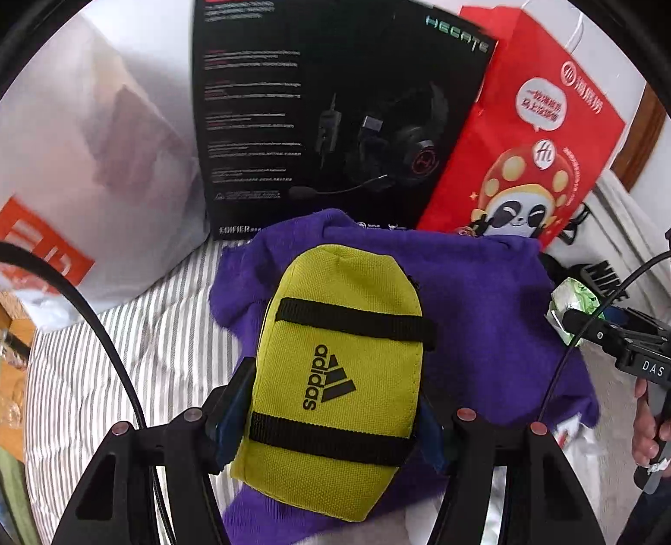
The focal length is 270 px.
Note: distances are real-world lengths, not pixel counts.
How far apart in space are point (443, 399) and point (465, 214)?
0.719ft

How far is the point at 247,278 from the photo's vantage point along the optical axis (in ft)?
0.542

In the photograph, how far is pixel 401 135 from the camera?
180 mm

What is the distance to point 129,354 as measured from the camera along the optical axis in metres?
0.138

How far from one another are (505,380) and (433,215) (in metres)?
0.168

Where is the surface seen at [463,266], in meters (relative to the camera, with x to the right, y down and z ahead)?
(0.124, -0.008, 0.235)

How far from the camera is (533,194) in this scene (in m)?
0.218

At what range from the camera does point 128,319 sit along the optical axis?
153 mm

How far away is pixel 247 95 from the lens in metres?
0.137

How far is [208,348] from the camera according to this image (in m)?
0.156

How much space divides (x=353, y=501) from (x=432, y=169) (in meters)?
0.233

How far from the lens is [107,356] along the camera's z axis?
0.434ft

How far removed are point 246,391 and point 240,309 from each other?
0.086m

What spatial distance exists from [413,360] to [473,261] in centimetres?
19.3

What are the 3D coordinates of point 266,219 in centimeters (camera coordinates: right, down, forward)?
(-6.1, -4.7, 22.4)

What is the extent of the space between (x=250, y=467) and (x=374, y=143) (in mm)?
210

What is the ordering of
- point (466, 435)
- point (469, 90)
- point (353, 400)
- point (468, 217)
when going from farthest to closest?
point (468, 217), point (469, 90), point (353, 400), point (466, 435)

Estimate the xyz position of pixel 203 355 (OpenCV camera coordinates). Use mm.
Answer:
(-87, 54, 152)

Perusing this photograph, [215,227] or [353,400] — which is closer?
[353,400]

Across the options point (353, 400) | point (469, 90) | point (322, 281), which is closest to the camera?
point (353, 400)

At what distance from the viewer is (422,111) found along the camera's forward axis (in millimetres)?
164

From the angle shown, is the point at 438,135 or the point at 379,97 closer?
the point at 379,97

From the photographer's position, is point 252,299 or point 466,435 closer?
point 466,435
